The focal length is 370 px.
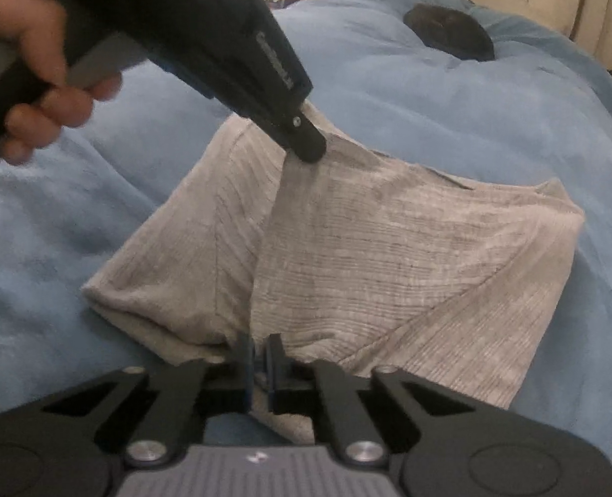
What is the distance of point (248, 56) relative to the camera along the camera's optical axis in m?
0.128

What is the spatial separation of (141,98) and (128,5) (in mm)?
210

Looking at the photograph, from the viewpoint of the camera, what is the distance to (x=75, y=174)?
0.213 m

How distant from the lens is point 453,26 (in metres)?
0.820

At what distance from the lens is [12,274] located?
0.156m

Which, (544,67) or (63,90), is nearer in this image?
(63,90)

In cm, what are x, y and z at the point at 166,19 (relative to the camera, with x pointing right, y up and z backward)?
(-4.6, 8.1, -10.6)

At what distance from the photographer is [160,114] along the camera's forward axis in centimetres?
27.6

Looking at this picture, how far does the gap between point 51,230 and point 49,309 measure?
56mm

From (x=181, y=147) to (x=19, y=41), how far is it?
164mm

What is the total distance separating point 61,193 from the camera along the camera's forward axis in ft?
0.653

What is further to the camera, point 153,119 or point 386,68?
point 386,68

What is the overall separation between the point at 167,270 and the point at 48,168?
129 mm

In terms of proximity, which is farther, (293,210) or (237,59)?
(293,210)

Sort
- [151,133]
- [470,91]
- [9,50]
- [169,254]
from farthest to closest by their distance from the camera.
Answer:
[470,91] → [151,133] → [169,254] → [9,50]

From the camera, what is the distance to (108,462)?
0.046 metres

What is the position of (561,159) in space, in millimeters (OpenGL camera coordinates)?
(280, 95, -324)

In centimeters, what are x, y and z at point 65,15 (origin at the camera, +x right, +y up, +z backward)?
(-8.9, 9.2, -9.9)

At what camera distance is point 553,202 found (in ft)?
0.736

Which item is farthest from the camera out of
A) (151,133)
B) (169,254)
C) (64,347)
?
(151,133)

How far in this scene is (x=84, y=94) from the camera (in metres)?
0.127

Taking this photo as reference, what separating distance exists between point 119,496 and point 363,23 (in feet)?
2.576

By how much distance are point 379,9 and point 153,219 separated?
3.194 feet
